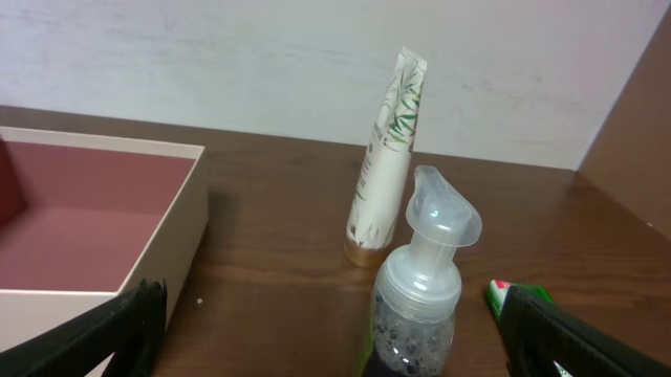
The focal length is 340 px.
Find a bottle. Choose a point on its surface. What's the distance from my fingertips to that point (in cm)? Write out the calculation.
Where the fingertips would meet: pixel (331, 311), depth ≈ 9.5 cm
Bottle: pixel (417, 282), depth ≈ 16.6 cm
Forward = object depth - fingertip depth = 16.6 - 9.5 = 7.1 cm
Right of the fingertips ≈ 4.2 cm
Down from the fingertips ≈ 1.2 cm
Straight-line distance = √(forward² + right² + down²) = √(7.1² + 4.2² + 1.2²) = 8.3 cm
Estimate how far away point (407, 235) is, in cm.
41.2
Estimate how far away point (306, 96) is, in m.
0.576
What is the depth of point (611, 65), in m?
0.573
